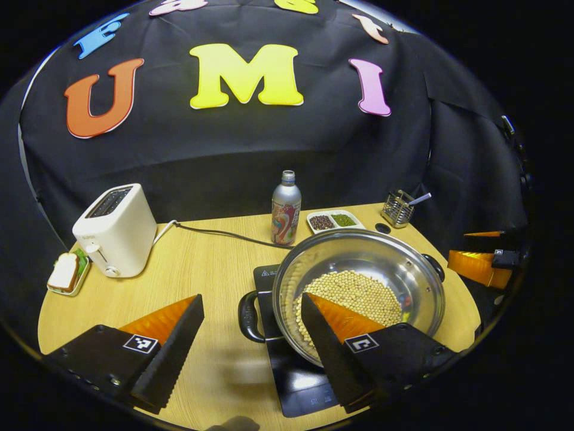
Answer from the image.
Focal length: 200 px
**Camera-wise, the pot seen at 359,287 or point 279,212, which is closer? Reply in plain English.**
The nearer to the camera, of the pot seen at 359,287 and point 279,212, is the pot seen at 359,287.

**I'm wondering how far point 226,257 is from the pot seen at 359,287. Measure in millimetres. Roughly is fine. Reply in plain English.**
Straight-line distance, the pot seen at 359,287 to point 226,257: 289 mm.

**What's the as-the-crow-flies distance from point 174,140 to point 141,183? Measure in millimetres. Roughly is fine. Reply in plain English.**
The vector from point 174,140 to point 141,183 has a length of 195 mm.

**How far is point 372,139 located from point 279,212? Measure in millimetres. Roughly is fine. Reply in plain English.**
Between point 372,139 and point 279,212, the distance is 533 mm.

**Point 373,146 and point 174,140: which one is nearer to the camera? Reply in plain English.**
Out of point 373,146 and point 174,140, closest to the camera is point 174,140.

